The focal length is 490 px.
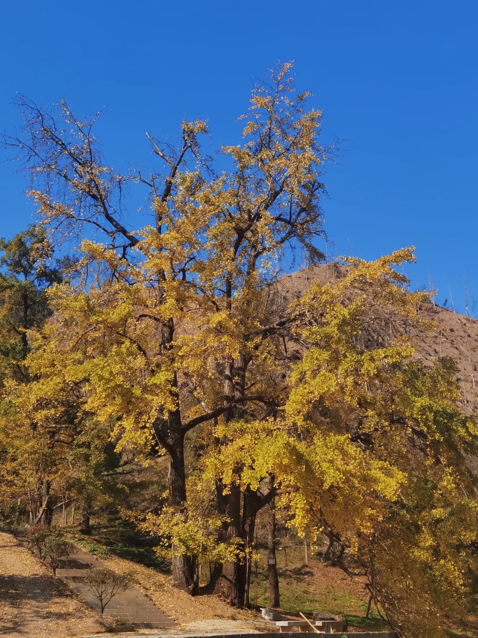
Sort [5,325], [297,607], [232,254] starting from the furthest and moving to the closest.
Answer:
[5,325]
[297,607]
[232,254]

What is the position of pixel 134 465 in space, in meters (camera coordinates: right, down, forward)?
(-5.49, 7.68, 25.77)

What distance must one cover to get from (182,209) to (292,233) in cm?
412

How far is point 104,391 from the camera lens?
30.7 feet

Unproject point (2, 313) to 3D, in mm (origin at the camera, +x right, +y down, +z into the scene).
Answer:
(-12404, -314, 25797)

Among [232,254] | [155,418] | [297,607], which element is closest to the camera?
[155,418]

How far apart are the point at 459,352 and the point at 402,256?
56.5 m

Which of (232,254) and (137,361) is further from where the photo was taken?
(232,254)

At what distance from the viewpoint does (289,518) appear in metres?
16.8

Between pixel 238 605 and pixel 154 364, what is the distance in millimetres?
6376

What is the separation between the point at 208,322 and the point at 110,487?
26.4ft

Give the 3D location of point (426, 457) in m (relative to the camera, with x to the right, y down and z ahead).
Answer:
(4.28, 3.16, 11.23)

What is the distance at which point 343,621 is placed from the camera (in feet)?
34.6

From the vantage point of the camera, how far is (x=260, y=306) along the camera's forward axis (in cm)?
1380

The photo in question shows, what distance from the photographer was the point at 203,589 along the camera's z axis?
40.0 feet

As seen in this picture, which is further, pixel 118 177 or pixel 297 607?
pixel 297 607

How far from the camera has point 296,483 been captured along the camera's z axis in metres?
8.50

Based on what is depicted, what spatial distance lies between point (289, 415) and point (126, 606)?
5277 mm

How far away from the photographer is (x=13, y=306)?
26734 millimetres

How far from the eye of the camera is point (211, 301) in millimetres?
11656

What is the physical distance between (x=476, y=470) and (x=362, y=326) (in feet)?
43.1

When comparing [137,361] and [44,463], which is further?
[44,463]

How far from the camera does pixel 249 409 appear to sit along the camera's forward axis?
14570mm
